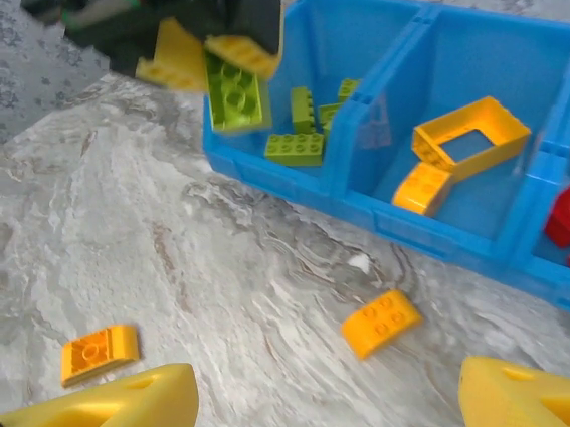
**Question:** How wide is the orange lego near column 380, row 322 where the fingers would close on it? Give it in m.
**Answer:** 0.034

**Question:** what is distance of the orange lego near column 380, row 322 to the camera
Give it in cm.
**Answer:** 31.3

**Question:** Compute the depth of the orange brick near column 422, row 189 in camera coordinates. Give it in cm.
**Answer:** 35.6

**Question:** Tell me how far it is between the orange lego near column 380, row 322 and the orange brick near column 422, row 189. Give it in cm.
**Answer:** 12.7

